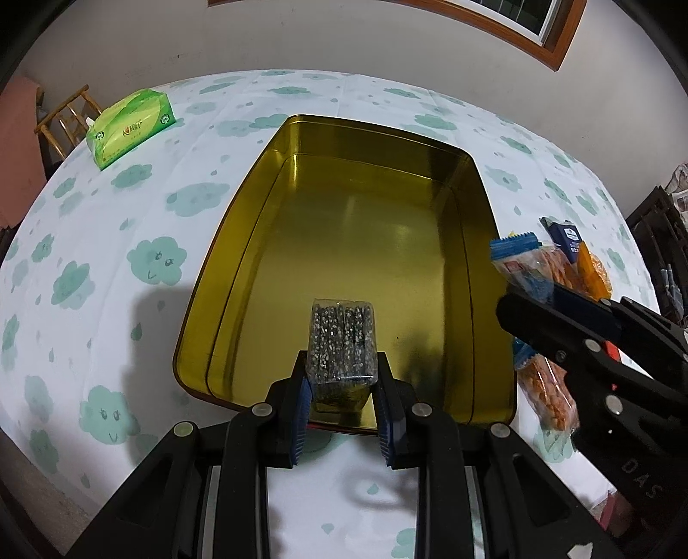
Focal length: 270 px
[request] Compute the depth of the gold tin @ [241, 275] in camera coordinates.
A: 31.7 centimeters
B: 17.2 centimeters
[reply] B: 17.2 centimeters
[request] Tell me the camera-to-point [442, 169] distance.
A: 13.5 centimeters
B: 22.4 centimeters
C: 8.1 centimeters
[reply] B: 22.4 centimeters
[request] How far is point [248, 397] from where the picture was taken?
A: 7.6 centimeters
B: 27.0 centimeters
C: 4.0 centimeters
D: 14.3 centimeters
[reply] D: 14.3 centimeters
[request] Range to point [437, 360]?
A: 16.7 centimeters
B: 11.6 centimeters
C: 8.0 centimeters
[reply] A: 16.7 centimeters
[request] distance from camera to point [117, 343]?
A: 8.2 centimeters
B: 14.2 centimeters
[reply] B: 14.2 centimeters
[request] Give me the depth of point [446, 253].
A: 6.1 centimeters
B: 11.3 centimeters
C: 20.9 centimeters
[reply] C: 20.9 centimeters
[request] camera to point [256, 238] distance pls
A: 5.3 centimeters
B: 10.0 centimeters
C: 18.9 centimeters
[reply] C: 18.9 centimeters
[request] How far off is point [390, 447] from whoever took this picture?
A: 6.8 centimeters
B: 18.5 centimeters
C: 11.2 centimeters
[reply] A: 6.8 centimeters
